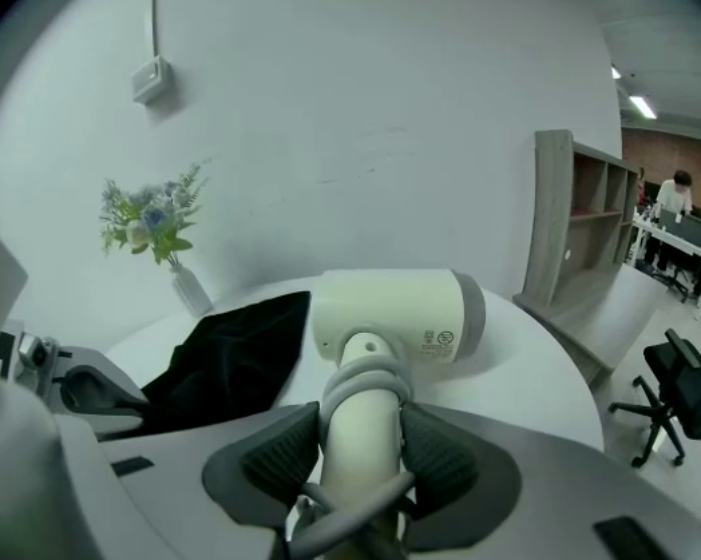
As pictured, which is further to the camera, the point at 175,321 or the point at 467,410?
the point at 175,321

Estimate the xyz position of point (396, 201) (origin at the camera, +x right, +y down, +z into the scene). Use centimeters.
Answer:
(11.4, -20.1, 49.3)

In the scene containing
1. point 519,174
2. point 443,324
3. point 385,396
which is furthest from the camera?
point 519,174

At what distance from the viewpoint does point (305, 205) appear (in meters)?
0.467

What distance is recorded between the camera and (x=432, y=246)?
0.557 m

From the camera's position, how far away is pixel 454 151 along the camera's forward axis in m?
0.458

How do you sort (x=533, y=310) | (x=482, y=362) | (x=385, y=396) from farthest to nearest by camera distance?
(x=533, y=310) > (x=482, y=362) > (x=385, y=396)

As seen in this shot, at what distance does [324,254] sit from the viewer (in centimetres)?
52.1

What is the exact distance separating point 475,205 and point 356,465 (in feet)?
2.154

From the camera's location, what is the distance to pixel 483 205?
0.526 m

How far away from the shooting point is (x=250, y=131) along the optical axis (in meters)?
0.381

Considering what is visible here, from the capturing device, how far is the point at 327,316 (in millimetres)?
136

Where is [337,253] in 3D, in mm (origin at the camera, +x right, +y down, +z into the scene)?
(-33, -69, 525)

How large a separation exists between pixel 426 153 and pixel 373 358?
1.747ft

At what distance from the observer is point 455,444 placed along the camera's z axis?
54mm

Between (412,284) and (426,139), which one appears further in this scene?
(426,139)

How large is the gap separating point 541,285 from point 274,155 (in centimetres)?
95.3

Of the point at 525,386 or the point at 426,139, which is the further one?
the point at 426,139

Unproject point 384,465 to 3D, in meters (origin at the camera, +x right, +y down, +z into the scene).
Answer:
(0.015, 0.082, 0.068)

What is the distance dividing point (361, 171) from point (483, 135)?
370mm

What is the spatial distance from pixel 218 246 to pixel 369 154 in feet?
1.406

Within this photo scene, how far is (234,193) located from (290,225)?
154mm

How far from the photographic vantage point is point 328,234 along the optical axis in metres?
0.503
